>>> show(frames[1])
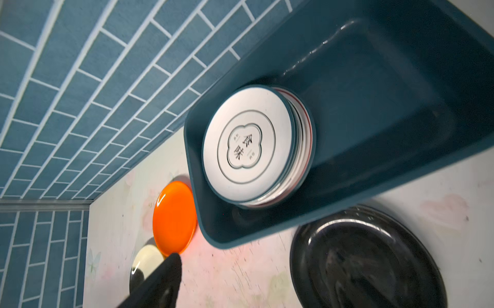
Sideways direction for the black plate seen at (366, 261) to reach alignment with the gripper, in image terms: left.
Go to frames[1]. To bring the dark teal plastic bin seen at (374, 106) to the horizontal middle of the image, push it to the left.
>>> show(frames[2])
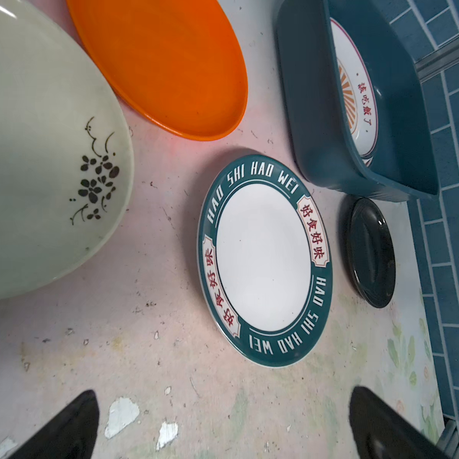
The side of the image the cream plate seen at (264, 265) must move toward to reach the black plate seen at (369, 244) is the right.
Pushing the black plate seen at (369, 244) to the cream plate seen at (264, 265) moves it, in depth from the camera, closer
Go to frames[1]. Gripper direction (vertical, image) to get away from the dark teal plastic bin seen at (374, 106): down.
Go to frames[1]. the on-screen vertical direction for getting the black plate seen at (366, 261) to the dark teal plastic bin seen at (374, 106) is up
